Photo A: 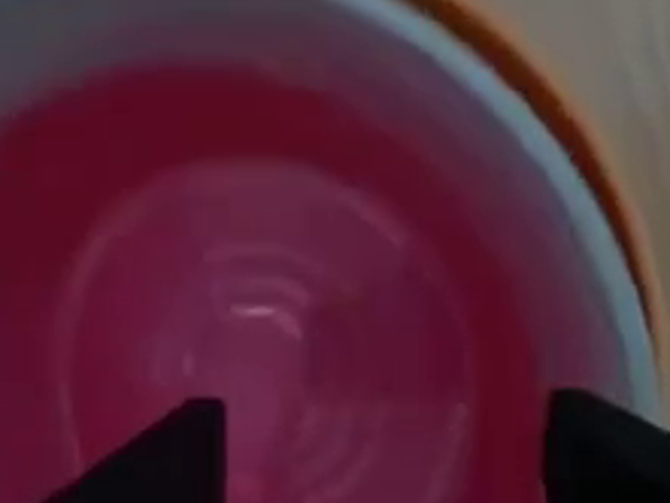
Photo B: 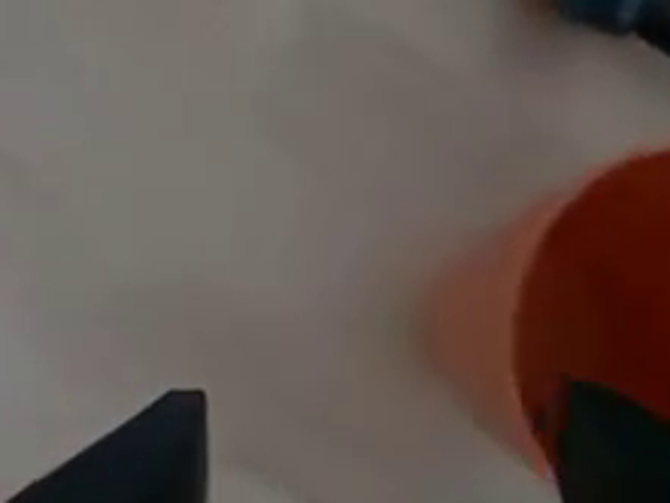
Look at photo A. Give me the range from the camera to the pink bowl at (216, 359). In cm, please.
20.1 centimeters
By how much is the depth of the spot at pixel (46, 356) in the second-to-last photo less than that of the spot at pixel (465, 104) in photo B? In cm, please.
7.4 centimeters
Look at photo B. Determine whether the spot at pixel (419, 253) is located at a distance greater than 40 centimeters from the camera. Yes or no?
no
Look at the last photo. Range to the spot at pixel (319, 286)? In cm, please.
27.1 centimeters
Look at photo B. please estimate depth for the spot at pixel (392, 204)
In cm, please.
27.5 centimeters
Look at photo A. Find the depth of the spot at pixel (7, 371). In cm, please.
20.2 centimeters
